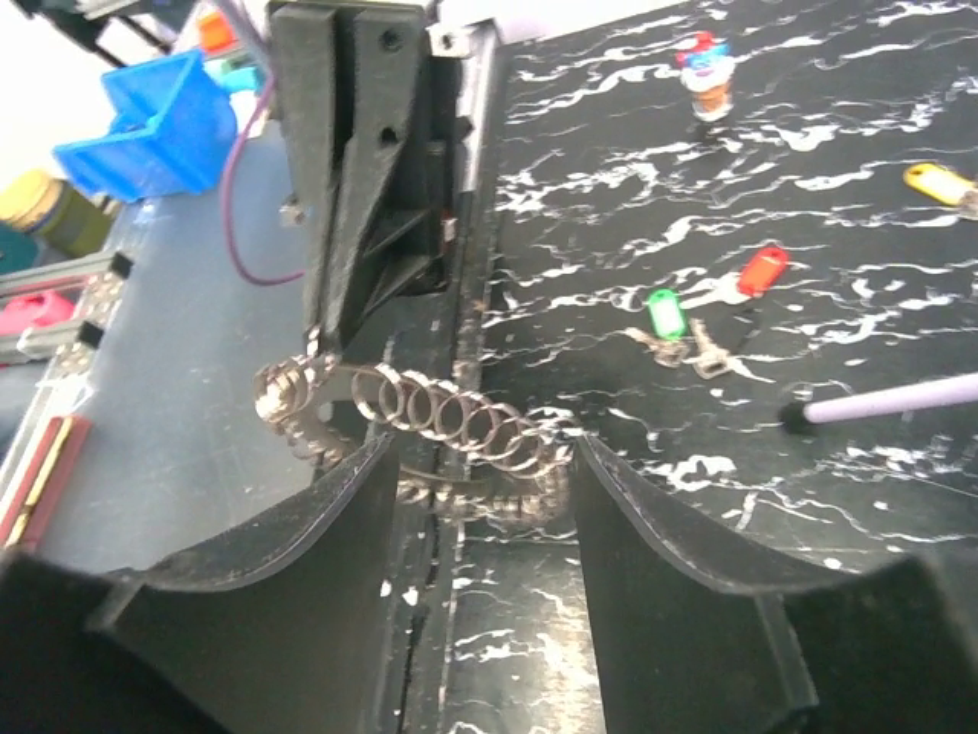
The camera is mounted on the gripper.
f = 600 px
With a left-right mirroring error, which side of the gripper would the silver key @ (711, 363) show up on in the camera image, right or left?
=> Left
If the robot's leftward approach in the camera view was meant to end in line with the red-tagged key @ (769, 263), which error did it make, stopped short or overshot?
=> Overshot
